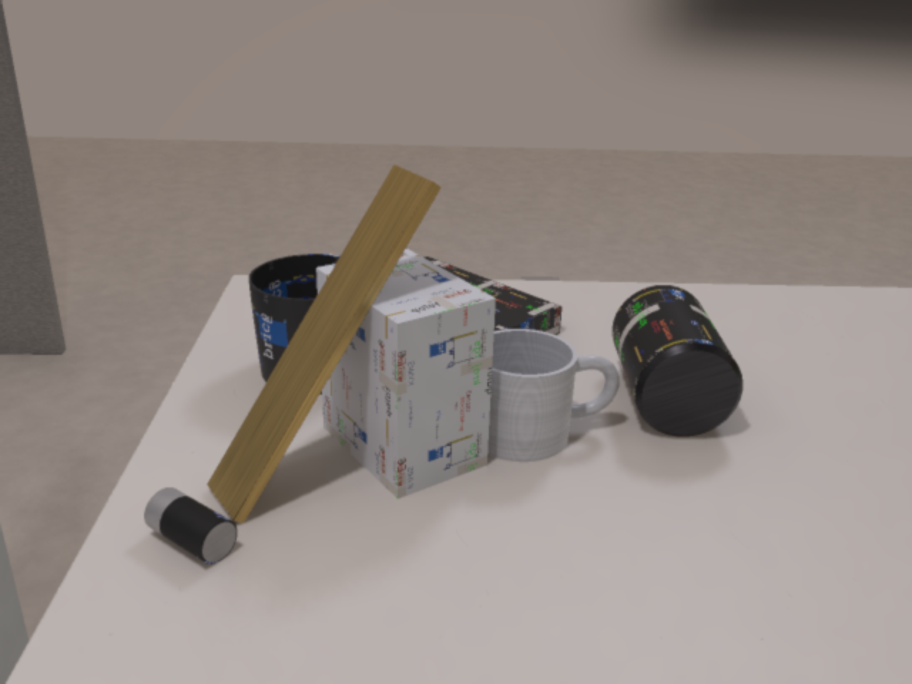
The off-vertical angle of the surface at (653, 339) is 50 deg.
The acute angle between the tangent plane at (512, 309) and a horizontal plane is 0 deg.
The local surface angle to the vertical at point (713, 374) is 0 deg.
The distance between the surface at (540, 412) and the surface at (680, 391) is 4 in.
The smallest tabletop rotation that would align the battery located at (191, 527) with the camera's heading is 54 deg.
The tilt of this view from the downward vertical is 64 deg.
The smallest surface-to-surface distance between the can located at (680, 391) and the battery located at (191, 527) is 11 in.
